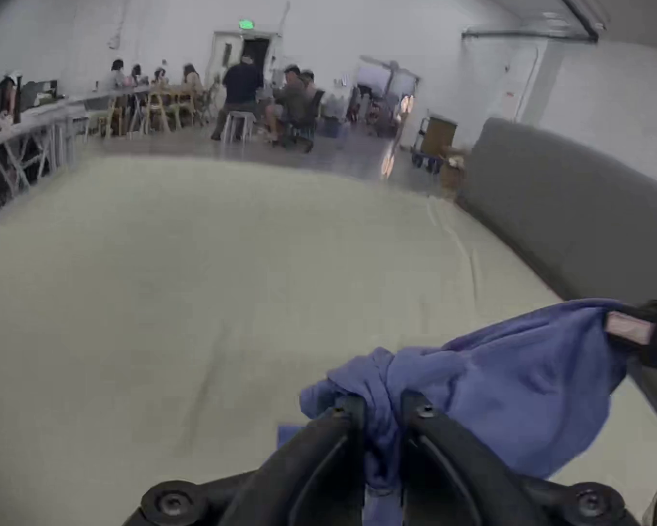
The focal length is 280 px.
point (x=482, y=86) vs point (x=510, y=205) depth delta (inches):
200.5
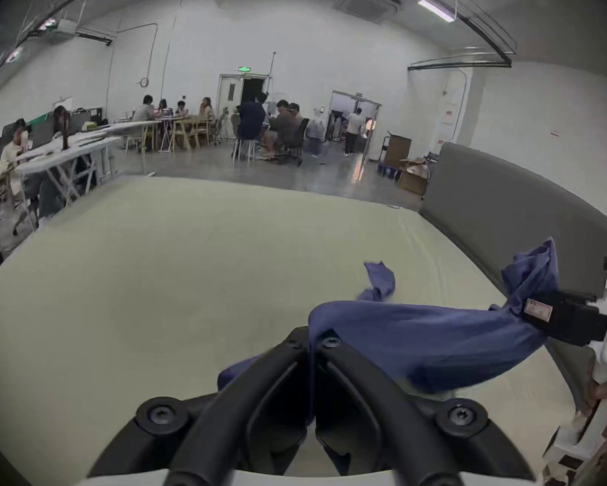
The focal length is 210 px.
point (x=324, y=79) vs point (x=433, y=271) depth delta (inches):
180.7
